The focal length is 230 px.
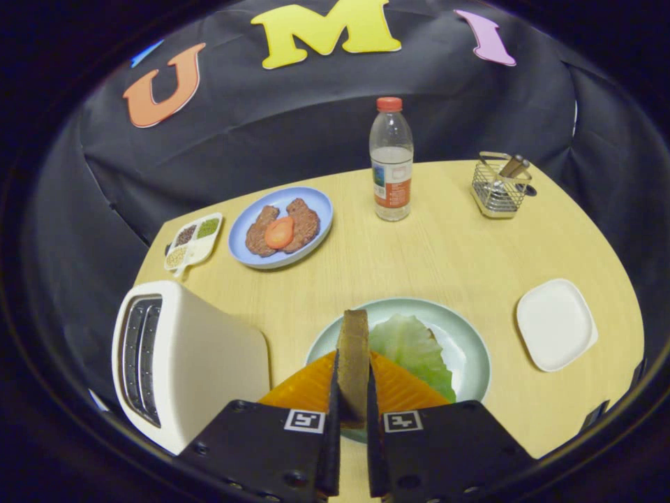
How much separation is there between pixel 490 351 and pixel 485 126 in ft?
2.308

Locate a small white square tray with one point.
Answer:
[556, 323]

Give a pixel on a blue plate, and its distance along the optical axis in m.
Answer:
(316, 202), 0.418 m

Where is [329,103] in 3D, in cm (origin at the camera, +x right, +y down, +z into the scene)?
(-2.8, -43.0, 44.7)

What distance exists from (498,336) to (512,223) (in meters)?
0.248

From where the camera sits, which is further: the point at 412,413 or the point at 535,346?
the point at 535,346

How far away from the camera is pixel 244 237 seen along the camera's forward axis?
0.397 metres

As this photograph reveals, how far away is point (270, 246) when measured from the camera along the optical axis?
358mm

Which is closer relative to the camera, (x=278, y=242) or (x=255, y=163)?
(x=278, y=242)

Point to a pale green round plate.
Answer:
(470, 334)

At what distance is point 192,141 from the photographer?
45.6 cm

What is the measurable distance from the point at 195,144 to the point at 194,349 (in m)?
0.621

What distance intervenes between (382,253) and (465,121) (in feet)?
1.821

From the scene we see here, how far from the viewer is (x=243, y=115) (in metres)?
0.443

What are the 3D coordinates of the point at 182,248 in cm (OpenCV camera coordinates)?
(-33.9, -1.0, 41.2)

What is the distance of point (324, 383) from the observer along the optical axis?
9.6 centimetres

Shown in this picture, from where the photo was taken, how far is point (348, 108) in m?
0.461

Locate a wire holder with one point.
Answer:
[497, 187]

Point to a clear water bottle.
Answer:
(391, 165)

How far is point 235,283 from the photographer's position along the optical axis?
0.348 meters

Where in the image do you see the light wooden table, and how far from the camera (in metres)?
(435, 258), 0.305 metres

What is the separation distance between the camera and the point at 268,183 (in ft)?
2.012

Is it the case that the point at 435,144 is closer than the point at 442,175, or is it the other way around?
the point at 442,175
